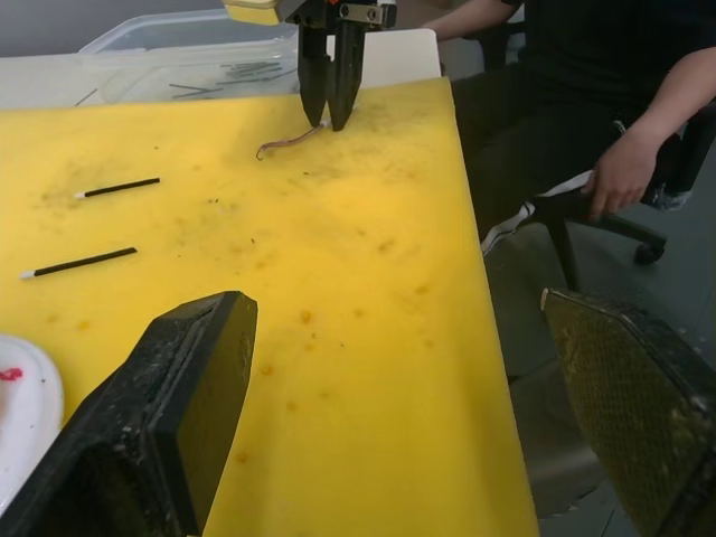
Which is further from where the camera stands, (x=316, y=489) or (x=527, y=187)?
(x=527, y=187)

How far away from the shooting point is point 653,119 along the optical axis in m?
0.767

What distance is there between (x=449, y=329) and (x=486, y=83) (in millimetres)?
874

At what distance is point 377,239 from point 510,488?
0.133m

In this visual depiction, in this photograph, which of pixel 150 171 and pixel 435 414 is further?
pixel 150 171

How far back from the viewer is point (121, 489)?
57 millimetres

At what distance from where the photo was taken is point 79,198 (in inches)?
11.39

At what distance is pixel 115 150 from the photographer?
331 millimetres

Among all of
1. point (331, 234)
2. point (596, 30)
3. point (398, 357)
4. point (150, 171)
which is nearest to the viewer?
point (398, 357)

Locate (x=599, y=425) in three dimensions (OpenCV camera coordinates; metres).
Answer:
(0.045, 0.029, 0.080)

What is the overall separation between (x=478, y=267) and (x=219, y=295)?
0.489 ft

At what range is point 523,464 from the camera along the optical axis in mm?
144

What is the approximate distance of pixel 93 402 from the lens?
0.061 metres

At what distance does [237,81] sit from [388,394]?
1.202 ft

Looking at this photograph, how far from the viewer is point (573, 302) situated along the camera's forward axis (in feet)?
0.299

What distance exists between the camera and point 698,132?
0.850 m

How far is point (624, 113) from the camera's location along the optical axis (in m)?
0.870

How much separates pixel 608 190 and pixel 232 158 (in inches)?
28.88

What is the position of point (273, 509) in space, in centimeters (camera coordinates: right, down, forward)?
(-2.6, 7.8, 14.1)

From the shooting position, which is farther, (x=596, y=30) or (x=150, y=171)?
(x=596, y=30)

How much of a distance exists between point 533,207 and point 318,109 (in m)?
0.679

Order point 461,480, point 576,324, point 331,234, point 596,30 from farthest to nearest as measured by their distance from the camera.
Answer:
point 596,30, point 331,234, point 461,480, point 576,324

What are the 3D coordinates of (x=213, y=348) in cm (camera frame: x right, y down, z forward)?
(-2.3, 1.3, 7.2)
